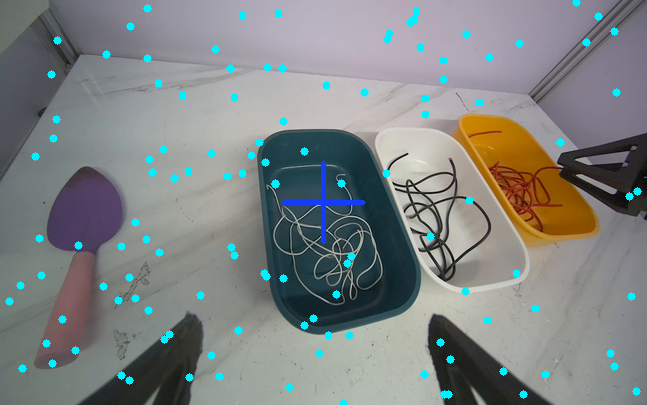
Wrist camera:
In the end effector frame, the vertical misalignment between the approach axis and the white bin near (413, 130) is 1.3 centimetres up.
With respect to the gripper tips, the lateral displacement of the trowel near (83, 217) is 27.5 centimetres to the left.
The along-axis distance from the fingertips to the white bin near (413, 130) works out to 32.8 centimetres.
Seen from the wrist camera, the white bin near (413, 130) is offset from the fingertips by 16.6 centimetres to the right.
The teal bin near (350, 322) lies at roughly 21.1 centimetres from the camera.
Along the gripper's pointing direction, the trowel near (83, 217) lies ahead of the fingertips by 17.5 centimetres.
